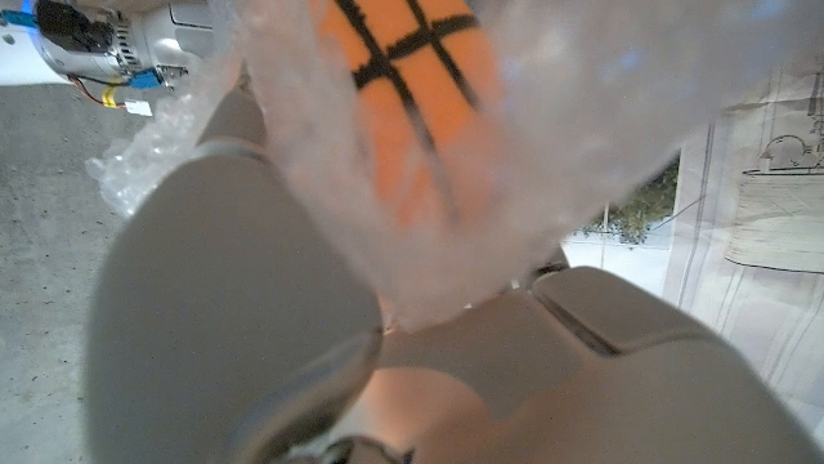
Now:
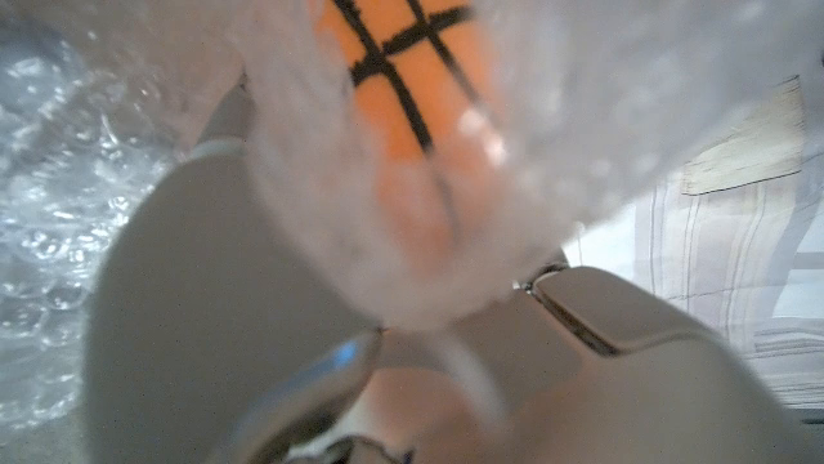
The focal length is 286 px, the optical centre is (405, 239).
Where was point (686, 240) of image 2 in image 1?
[722, 314]
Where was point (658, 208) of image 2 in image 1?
[694, 266]
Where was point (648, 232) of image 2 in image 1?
[679, 291]
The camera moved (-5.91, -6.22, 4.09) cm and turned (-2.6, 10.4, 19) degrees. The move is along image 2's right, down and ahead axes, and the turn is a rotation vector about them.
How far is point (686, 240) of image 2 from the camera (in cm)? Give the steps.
Match in image 1: (722, 314)
Lens distortion: small
With the camera's turn undone = (722, 314) rotated by (2.6, -10.4, -19) degrees = (628, 208)
Shift in x = 628 - 686 = -58 px
Pixels from centre = 628 - 405 = 223 px
Depth = (focal length · move right - pixels from centre · move ahead) / shift = (286 · (-5.91) - 223 · 4.09) / (-58) = (-1690.26 - 912.07) / (-58) = -2602.33 / (-58) = 44.9 cm
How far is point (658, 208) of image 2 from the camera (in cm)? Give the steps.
Match in image 1: (694, 266)
Lens distortion: small
With the camera's turn undone = (694, 266) rotated by (2.6, -10.4, -19) degrees = (598, 176)
Shift in x = 598 - 658 = -60 px
Pixels from centre = 598 - 405 = 193 px
Depth = (focal length · move right - pixels from centre · move ahead) / shift = (286 · (-5.91) - 193 · 4.09) / (-60) = (-1690.26 - 789.37) / (-60) = -2479.63 / (-60) = 41.3 cm
